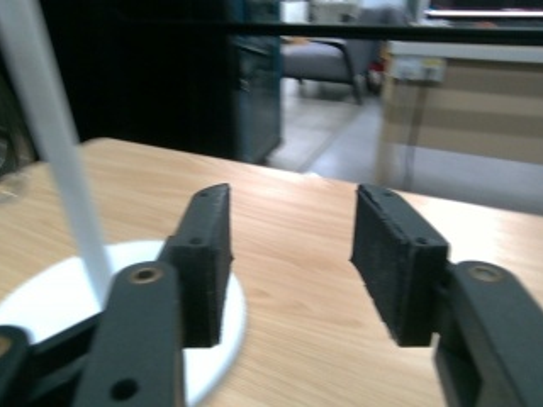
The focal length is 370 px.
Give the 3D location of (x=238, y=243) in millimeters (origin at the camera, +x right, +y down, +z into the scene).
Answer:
(-36, 43, 398)

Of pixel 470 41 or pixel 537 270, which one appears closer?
pixel 537 270

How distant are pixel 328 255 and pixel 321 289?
0.051 m

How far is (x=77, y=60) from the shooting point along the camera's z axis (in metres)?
1.204

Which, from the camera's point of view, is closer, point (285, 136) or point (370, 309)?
point (370, 309)

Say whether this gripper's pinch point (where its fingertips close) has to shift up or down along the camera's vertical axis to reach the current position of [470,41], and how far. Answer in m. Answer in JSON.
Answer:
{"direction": "up", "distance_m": 0.413}

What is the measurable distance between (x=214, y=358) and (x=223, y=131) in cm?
136.4

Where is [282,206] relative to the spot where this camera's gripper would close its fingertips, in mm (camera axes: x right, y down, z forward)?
(5, -5, 351)

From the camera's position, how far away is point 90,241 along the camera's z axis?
0.816 ft

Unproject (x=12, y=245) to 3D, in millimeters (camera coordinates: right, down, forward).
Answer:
(-282, 45, 399)

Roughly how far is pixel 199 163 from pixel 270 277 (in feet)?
0.933

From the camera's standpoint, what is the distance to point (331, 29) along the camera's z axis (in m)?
1.026

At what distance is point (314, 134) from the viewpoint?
8.045ft

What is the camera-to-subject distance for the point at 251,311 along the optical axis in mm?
315

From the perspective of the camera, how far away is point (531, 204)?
168.4 centimetres

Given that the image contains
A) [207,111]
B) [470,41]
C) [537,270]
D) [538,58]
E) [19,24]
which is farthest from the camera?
[207,111]

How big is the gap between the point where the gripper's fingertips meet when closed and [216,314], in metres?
0.042

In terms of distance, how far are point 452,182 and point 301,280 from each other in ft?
5.906

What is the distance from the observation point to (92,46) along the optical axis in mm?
1219

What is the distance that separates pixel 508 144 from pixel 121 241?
4.650ft

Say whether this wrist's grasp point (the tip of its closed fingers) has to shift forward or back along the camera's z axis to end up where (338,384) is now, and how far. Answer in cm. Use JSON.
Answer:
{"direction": "forward", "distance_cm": 14.3}

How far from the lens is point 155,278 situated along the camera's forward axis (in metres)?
0.070

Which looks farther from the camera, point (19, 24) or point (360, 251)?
point (19, 24)

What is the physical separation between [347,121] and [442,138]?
1.321m

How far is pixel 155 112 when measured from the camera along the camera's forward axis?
141.1 cm

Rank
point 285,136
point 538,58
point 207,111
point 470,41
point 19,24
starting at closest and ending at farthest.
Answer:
1. point 19,24
2. point 470,41
3. point 538,58
4. point 207,111
5. point 285,136

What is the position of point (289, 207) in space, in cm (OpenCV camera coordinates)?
(2.2, 0.5, 46.1)
